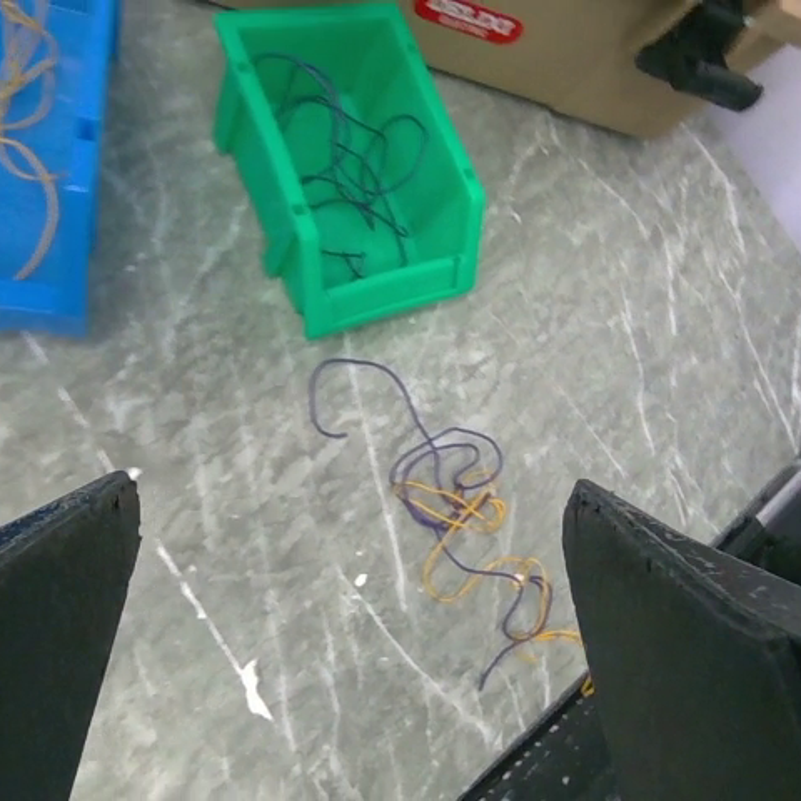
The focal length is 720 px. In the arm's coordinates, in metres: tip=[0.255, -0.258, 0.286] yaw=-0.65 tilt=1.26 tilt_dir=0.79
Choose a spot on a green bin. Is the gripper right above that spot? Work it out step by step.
Green bin: pixel (339, 141)
Going straight down, the gripper lands at: (186, 594)
Gap right in the image: about 0.071 m
Gap up in the image: about 0.304 m
Image right, in the arm's axes = (cos(yaw), sin(yaw)) = (cos(-0.65), sin(-0.65)) = (0.796, -0.605)
Image up, in the arm's axes = (-sin(yaw), cos(yaw)) = (0.605, 0.796)
Move = gap right * image right + gap up * image up = 0.071 * (0.796, -0.605) + 0.304 * (0.605, 0.796) = (0.240, 0.199) m
New position = tip + move = (0.255, -0.258) + (0.240, 0.199) = (0.495, -0.059) m
Length of the move = sqrt(0.240^2 + 0.199^2) = 0.312 m
Lined up (within 0.02 m)? 0.312 >= 0.02, so no
